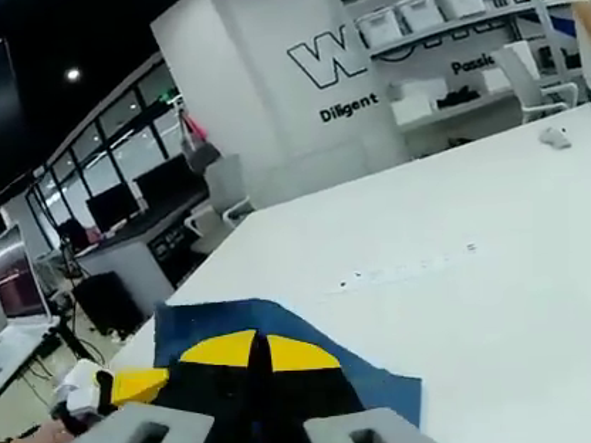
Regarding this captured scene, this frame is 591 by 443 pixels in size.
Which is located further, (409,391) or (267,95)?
(267,95)

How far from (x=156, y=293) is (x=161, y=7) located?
2.90 m

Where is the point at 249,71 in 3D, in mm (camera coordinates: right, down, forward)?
(-370, -1283, 2325)

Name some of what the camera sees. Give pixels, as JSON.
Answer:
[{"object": "white table", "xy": [522, 269]}]

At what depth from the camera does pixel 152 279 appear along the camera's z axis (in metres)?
2.07

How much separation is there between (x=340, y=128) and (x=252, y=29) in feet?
4.04

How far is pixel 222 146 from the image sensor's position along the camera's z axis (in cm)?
258.2

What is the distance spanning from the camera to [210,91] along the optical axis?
2400 millimetres

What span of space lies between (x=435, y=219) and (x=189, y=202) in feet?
7.35

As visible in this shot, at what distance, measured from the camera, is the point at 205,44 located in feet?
7.30

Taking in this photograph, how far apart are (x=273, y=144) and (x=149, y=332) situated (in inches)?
83.25

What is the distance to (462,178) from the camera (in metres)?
0.68

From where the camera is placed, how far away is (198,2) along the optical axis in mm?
2057

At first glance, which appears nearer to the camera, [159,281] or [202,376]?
[202,376]

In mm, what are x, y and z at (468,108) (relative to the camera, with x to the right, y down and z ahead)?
(1176, -710, 1661)

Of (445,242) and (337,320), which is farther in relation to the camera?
(445,242)

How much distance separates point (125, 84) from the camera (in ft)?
10.56

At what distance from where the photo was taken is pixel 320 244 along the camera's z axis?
0.70m
